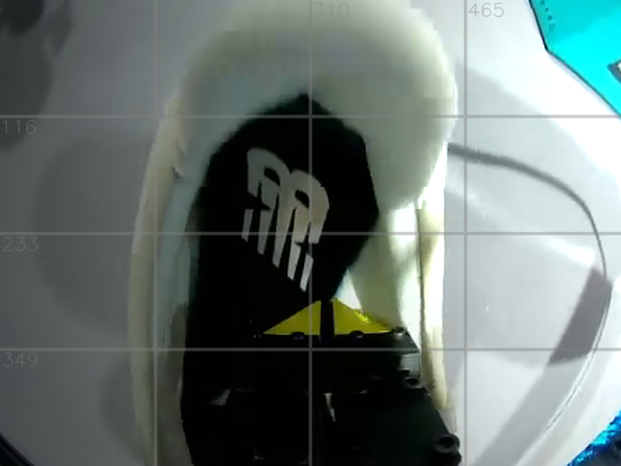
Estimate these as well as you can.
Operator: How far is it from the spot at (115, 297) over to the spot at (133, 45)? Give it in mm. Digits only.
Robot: 148
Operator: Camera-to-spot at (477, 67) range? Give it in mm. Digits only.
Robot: 173
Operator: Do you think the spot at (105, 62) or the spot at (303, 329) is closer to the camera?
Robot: spot at (303, 329)
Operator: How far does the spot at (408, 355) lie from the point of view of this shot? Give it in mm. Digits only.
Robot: 73
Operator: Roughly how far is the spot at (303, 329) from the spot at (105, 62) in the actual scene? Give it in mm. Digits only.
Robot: 184
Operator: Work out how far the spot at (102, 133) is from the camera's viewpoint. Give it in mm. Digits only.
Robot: 130
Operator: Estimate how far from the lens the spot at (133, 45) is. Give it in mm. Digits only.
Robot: 129
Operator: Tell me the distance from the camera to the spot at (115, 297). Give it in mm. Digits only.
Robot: 134
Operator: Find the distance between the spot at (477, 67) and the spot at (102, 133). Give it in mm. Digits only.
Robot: 260
